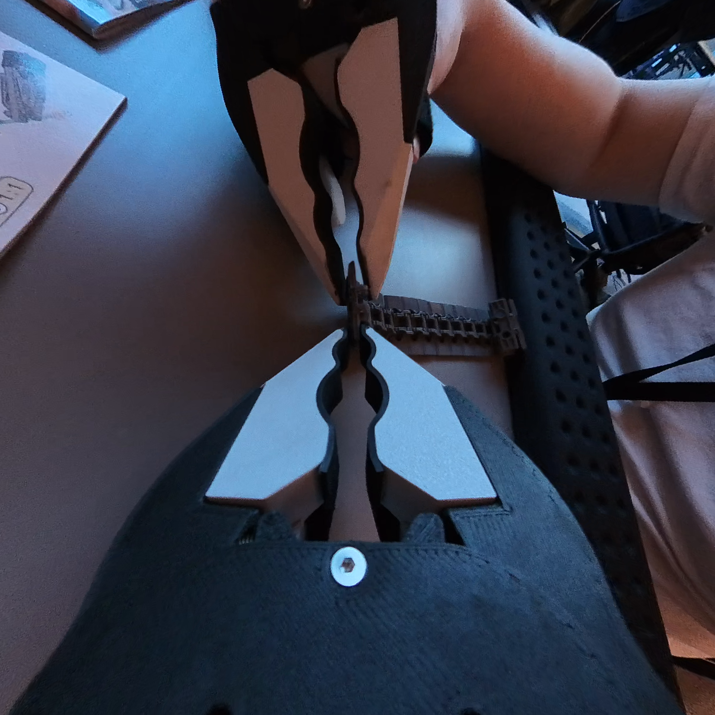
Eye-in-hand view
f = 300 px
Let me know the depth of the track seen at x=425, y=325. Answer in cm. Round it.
That's 18cm.
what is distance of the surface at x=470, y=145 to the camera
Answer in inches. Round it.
It's roughly 12in from the lens.
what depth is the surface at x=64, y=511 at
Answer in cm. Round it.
Around 10cm.
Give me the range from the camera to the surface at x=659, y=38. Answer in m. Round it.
It's 0.75m away.
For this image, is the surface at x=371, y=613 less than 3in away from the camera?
Yes
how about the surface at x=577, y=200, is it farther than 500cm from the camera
No
